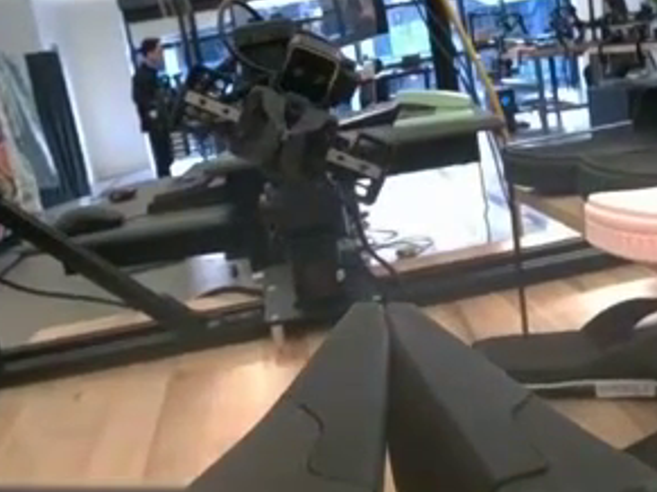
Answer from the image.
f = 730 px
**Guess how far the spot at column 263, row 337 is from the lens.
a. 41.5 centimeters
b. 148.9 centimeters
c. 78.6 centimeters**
c

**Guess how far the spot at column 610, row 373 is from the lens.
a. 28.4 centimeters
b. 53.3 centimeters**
b

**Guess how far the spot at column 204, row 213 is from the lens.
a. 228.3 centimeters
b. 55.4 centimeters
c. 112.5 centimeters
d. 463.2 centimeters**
c

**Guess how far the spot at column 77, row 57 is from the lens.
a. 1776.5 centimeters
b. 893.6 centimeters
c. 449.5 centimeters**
c

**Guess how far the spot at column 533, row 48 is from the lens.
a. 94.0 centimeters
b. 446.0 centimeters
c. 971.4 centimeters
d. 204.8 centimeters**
b

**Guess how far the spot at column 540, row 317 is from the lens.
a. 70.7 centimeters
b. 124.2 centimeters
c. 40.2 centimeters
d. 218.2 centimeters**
a

